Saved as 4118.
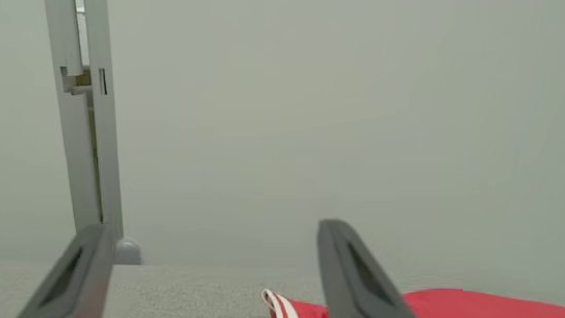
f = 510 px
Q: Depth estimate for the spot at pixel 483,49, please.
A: 71.1 cm
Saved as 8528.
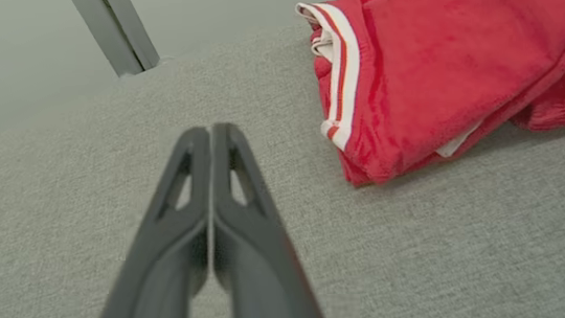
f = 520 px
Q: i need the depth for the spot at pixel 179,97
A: 40.1 cm
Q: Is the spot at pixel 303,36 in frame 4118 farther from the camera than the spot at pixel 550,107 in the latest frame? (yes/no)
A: yes
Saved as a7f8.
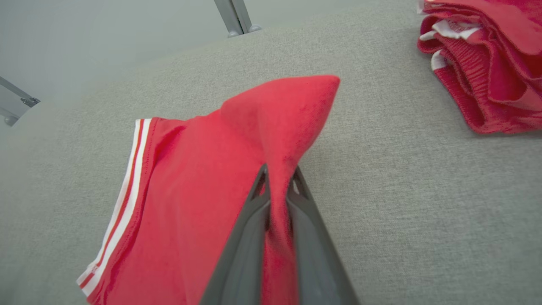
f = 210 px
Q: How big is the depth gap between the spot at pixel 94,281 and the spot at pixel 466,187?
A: 2.9 cm
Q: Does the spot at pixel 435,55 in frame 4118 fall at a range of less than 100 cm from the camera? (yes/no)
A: yes
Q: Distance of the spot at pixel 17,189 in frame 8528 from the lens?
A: 37.0 cm
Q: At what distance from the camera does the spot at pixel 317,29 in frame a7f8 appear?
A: 29.6 cm
